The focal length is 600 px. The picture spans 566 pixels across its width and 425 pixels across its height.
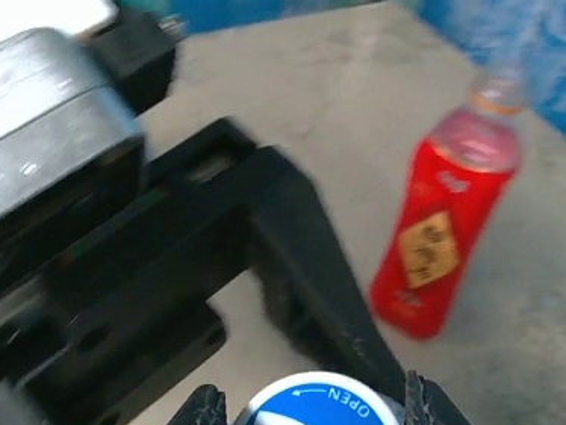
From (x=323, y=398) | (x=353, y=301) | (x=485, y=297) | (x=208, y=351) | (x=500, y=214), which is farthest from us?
(x=500, y=214)

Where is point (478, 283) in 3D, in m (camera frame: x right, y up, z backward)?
(0.165, -0.060, -0.492)

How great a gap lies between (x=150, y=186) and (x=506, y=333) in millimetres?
384

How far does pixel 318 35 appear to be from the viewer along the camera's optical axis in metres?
0.743

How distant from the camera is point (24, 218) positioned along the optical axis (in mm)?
89

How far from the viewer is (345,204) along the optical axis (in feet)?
1.777

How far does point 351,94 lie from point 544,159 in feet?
0.716

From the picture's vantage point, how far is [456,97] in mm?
680

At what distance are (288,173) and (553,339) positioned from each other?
38.9 cm

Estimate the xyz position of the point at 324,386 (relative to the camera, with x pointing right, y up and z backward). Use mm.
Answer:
(6, -26, -89)

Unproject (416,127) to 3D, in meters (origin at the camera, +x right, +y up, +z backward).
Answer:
(0.144, 0.091, -0.631)

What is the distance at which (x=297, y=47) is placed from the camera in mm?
718

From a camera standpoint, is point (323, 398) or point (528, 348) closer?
point (323, 398)

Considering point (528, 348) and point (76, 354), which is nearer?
point (76, 354)

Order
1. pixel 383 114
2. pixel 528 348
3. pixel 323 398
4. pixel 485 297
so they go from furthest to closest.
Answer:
pixel 383 114 > pixel 485 297 > pixel 528 348 > pixel 323 398

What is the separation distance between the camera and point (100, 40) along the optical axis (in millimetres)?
101

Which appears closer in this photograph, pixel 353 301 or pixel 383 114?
pixel 353 301

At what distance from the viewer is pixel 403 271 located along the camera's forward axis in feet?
1.341

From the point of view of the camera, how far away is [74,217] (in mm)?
107

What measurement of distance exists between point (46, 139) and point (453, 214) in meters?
0.298

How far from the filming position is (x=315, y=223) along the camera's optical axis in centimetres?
15.0

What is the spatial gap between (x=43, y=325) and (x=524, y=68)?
0.680 metres

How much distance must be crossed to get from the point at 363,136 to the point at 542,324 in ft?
0.836
